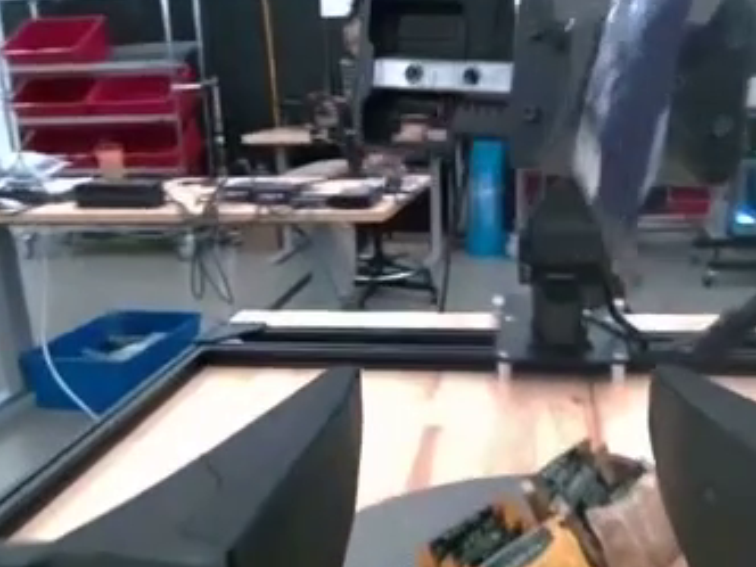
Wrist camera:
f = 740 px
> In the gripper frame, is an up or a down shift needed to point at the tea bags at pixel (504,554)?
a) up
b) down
b
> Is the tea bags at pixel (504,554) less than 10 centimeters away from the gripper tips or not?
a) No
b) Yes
a
